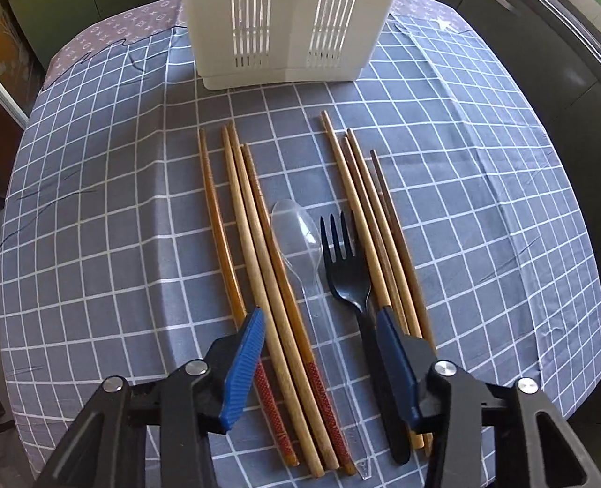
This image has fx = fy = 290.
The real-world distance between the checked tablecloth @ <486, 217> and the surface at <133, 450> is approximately 25.0 cm.
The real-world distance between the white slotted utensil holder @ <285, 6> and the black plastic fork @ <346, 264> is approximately 16.9 cm.
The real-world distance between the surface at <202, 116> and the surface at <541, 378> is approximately 34.9 cm.
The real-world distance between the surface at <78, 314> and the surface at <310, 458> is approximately 17.4 cm.
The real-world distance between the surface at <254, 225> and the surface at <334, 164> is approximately 6.9 cm.
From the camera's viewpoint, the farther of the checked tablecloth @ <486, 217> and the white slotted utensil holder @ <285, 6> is the checked tablecloth.
